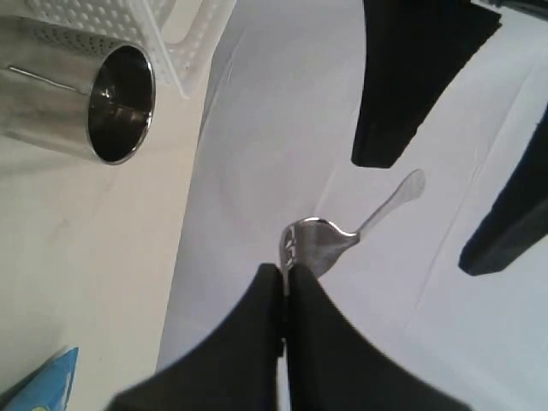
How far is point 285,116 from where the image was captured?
86.7 cm

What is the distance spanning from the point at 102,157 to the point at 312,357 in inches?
7.50

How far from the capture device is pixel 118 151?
9.77 inches

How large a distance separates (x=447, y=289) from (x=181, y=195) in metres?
0.507

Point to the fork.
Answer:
[319,243]

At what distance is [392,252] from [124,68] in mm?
667

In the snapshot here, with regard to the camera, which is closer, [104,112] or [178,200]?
[104,112]

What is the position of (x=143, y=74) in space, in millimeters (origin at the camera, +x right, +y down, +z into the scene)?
(-76, -66, 249)

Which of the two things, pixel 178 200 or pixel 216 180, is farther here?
pixel 216 180

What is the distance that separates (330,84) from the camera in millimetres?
837

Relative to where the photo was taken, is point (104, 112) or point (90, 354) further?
point (90, 354)

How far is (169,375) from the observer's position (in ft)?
0.206

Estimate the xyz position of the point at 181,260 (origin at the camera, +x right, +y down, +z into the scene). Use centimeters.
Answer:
(-20.9, 16.7, 95.9)

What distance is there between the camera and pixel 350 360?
0.070 meters

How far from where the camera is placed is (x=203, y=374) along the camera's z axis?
6.3 centimetres

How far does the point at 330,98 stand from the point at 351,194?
196 mm

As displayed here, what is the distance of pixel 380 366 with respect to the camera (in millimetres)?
69

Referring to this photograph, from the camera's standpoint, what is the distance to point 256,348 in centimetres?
7.3
